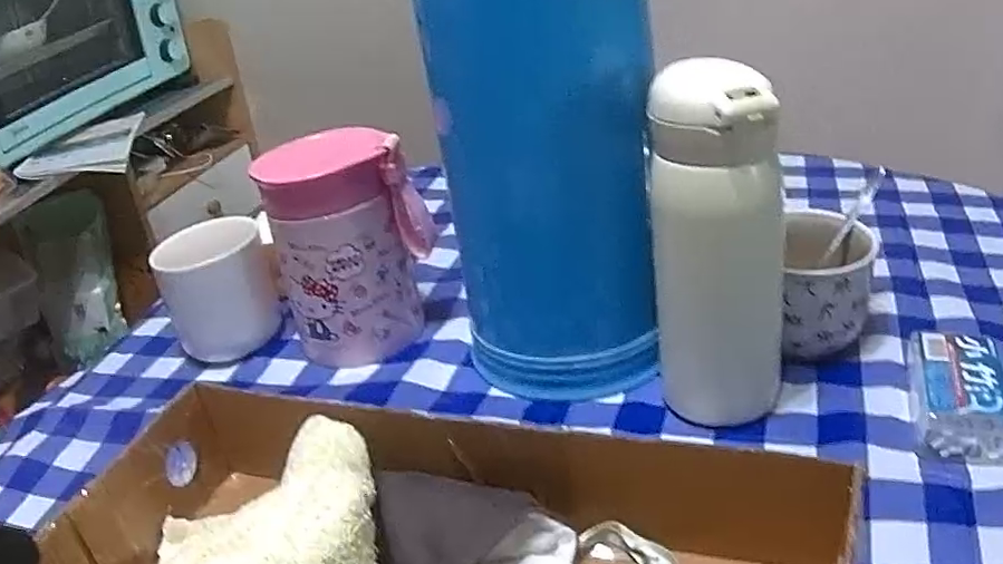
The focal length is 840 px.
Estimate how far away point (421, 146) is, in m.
1.275
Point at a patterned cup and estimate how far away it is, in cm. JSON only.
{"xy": [822, 294], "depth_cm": 43.7}
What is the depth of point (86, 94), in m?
1.084
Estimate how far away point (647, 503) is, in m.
0.354
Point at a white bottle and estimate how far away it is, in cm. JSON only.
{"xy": [716, 174], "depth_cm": 36.2}
